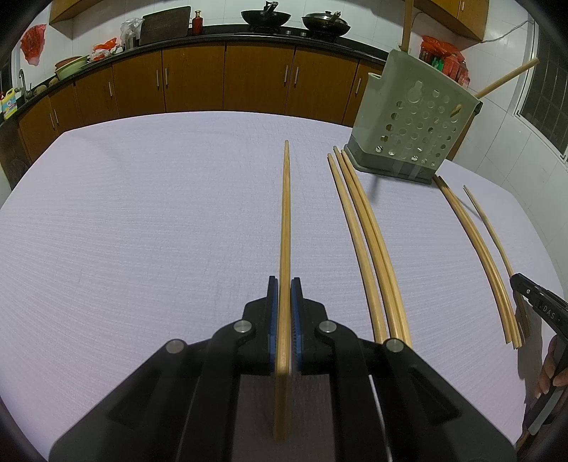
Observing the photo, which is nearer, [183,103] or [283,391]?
[283,391]

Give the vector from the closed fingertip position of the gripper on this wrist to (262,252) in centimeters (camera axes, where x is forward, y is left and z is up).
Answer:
(1.9, 1.4, 2.1)

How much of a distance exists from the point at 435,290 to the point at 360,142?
17.5cm

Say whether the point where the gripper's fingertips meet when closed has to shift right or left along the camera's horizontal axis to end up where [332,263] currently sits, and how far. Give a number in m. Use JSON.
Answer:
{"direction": "right", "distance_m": 0.035}

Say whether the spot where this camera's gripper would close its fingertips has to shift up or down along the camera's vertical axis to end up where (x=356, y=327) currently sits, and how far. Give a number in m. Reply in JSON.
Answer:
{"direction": "down", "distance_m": 0.025}

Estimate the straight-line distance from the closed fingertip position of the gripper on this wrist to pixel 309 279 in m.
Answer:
0.020

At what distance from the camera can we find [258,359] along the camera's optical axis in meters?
0.063

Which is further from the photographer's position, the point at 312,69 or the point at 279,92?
the point at 279,92

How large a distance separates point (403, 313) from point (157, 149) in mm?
293

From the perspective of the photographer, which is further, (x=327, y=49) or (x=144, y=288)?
(x=327, y=49)

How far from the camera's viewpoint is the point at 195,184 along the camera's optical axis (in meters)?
0.184

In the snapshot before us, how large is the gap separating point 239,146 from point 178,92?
4.029 ft

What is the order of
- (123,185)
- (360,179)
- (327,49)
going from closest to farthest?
(123,185) < (360,179) < (327,49)

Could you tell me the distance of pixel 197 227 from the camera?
0.507 feet

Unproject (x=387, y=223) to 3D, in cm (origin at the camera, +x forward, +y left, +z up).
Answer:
(18.8, -9.7, 0.8)

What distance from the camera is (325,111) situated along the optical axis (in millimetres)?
1221

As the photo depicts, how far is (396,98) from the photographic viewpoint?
0.163 metres

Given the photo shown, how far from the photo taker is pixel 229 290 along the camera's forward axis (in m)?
0.129

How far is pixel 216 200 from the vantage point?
0.175m

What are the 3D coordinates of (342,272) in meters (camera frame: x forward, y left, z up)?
(0.148, -0.042, -0.029)

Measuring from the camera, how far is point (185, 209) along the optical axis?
0.539ft

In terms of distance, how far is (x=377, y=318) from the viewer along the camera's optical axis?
4.87 inches

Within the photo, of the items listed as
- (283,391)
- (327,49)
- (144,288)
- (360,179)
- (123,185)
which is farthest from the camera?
(327,49)

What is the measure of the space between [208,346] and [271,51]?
1.330 meters

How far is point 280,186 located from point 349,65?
1281mm

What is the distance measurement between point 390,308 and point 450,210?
19.7 centimetres

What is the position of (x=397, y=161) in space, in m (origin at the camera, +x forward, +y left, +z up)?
(0.227, -0.137, 0.085)
